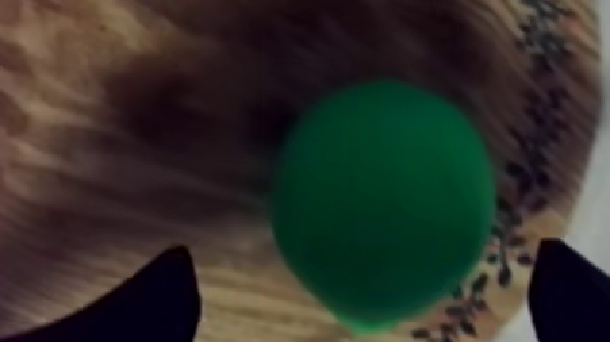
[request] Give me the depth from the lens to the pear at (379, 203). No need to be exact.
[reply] ~12 centimeters
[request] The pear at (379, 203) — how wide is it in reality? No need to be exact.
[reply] ~6 centimeters
